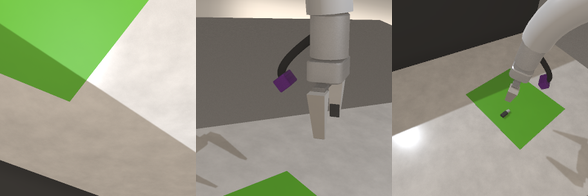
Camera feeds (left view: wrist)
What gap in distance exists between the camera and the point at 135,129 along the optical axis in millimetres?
425

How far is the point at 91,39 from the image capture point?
0.931ft

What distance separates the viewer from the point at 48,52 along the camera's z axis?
0.996 ft

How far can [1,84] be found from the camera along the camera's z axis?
357mm

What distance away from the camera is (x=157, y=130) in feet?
1.388

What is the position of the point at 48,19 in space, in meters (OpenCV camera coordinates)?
(-0.057, -0.091, 0.268)

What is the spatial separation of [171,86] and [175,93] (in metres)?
0.018

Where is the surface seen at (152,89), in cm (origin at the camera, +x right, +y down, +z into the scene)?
(8.2, -1.3, 34.2)

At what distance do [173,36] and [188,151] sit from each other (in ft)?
0.955

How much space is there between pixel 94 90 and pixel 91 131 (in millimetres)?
119

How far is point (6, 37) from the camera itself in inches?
11.41

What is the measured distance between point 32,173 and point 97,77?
42.3 centimetres

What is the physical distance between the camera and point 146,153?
1.615ft

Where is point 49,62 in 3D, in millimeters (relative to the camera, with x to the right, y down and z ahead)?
(-67, -49, 317)

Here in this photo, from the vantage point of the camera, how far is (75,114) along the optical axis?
403 millimetres

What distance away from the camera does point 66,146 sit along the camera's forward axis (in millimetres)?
491
